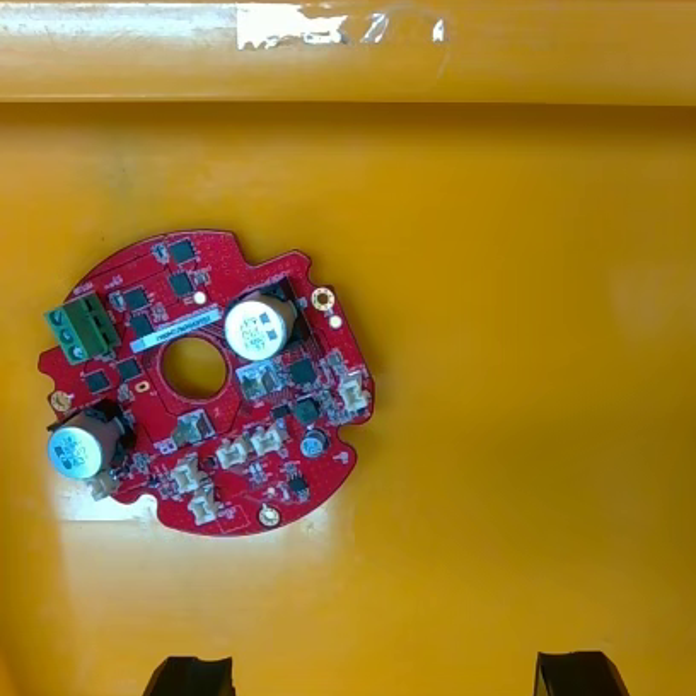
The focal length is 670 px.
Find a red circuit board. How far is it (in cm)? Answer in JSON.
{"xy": [323, 362], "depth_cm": 18.5}
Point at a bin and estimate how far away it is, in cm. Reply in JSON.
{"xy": [563, 179], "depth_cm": 17.2}
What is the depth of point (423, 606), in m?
0.239
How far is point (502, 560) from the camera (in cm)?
22.9
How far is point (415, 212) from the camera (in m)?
0.176
